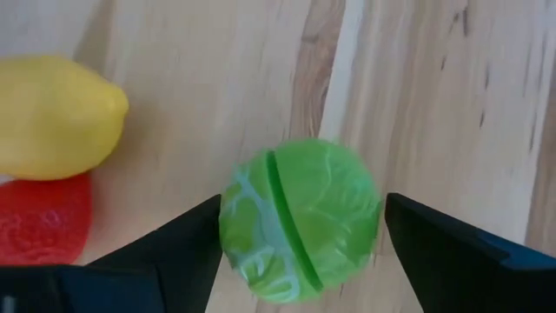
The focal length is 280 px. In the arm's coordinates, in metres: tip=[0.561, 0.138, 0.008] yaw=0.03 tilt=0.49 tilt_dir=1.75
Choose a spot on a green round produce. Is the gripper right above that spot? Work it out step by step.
Green round produce: at (299, 216)
Where the gripper would land: (310, 205)
Error right in the picture ≈ -0.003 m
Error up in the picture ≈ -0.002 m
Picture right, in the arm's axes = (cos(yaw), sin(yaw)) = (cos(0.03), sin(0.03)) = (1.000, 0.030)
Picture up, in the arm's axes = (-sin(yaw), cos(yaw)) = (-0.030, 1.000)
Move = error right × picture right + error up × picture up = -0.003 × (1.000, 0.030) + (-0.002) × (-0.030, 1.000) = (-0.003, -0.002) m
Target = tip + move = (0.561, 0.138) + (-0.003, -0.002) = (0.558, 0.136) m
Length of the move = √((-0.003)² + (-0.002)²) = 0.004 m
Lined up (within 0.02 m)? 0.004 < 0.02, so yes
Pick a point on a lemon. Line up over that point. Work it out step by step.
Lemon: at (53, 117)
Where the gripper would land: (310, 205)
Error right in the picture ≈ -0.079 m
Error up in the picture ≈ 0.027 m
Picture right, in the arm's axes = (cos(yaw), sin(yaw)) = (cos(0.03), sin(0.03)) = (1.000, 0.030)
Picture up, in the arm's axes = (-sin(yaw), cos(yaw)) = (-0.030, 1.000)
Move = error right × picture right + error up × picture up = -0.079 × (1.000, 0.030) + 0.027 × (-0.030, 1.000) = (-0.080, 0.025) m
Target = tip + move = (0.561, 0.138) + (-0.080, 0.025) = (0.481, 0.163) m
Length of the move = √((-0.080)² + 0.025²) = 0.084 m
Already lined up (within 0.02 m)? 0.084 ≥ 0.02, so no
